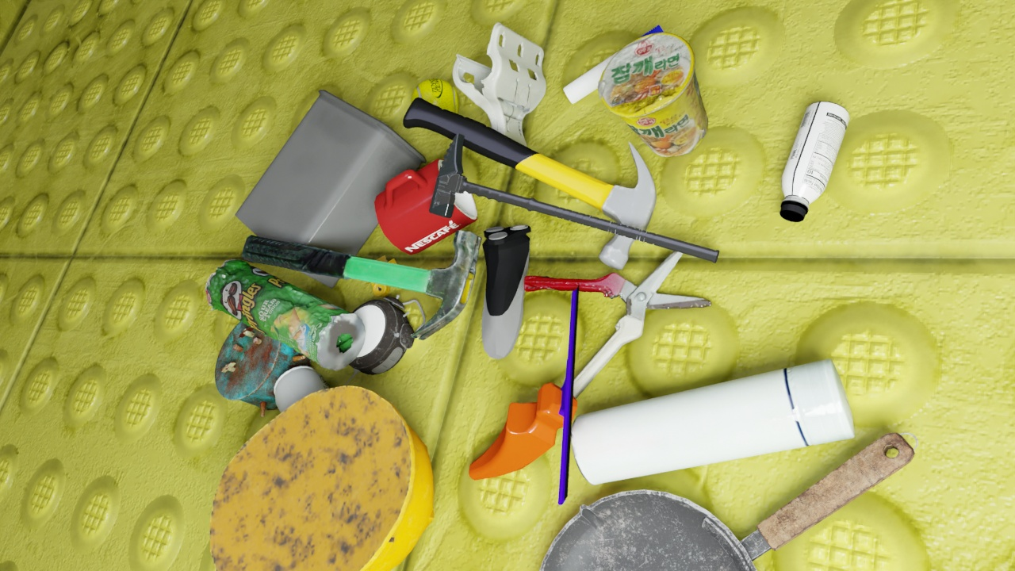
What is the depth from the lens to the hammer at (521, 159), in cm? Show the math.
Edges: (414, 99), (629, 249)
Physical size parallel to the image plane ≈ 29.7 cm
Size in pixels = √((629 − 414)² + (249 − 99)²) = 262 px
Focal length ≈ 730 px
Distance = focal length × physical size / size in pixels = 730 × 29.7 / 262 = 82.8 cm
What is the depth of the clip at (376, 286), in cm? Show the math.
Edges: (385, 255), (378, 297)
Physical size parallel to the image plane ≈ 5.5 cm
Size in pixels = √((385 − 378)² + (297 − 255)²) = 43 px
Distance = focal length × physical size / size in pixels = 730 × 5.5 / 43 = 93.4 cm
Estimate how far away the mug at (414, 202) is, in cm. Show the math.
Edges: (388, 240), (471, 194)
Physical size parallel to the image plane ≈ 11.6 cm
Size in pixels = √((471 − 388)² + (240 − 194)²) = 95 px
Distance = focal length × physical size / size in pixels = 730 × 11.6 / 95 = 89.1 cm
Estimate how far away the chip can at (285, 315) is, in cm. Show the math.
Edges: (208, 278), (360, 351)
Physical size parallel to the image plane ≈ 20.5 cm
Size in pixels = √((360 − 208)² + (351 − 278)²) = 169 px
Distance = focal length × physical size / size in pixels = 730 × 20.5 / 169 = 88.6 cm
